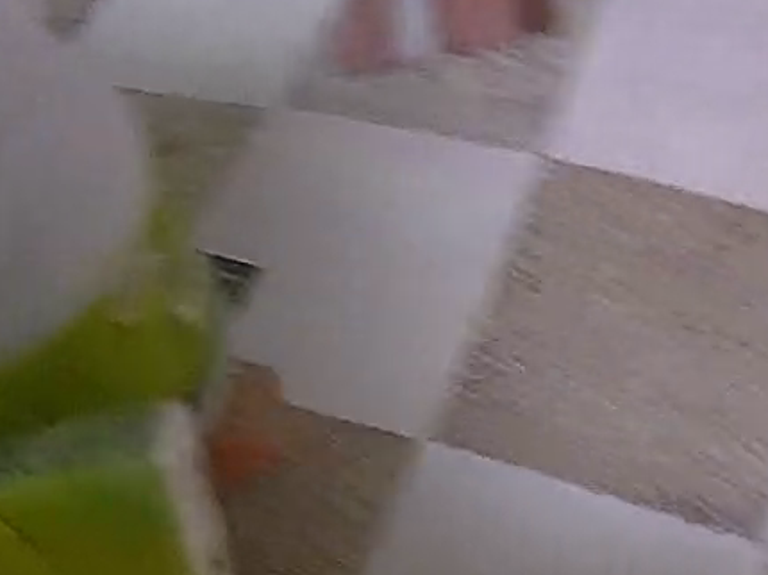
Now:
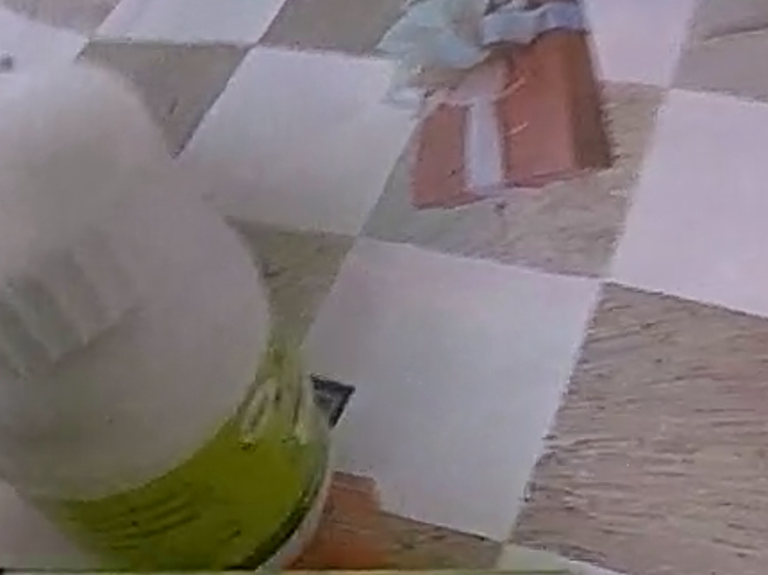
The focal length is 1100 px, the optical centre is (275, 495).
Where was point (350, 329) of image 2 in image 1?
[261, 206]
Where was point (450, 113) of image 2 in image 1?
out of view
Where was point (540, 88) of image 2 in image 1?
out of view
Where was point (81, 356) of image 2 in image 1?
out of view
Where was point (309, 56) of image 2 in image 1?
out of view
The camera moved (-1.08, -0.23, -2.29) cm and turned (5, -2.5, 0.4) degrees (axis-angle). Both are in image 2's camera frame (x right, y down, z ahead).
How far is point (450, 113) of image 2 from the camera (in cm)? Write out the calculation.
Same point in image 1: out of view, so can't triangulate
Estimated depth ≈ 27.2 cm
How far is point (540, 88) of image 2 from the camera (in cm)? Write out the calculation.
Same point in image 1: out of view, so can't triangulate
Estimated depth ≈ 26.7 cm
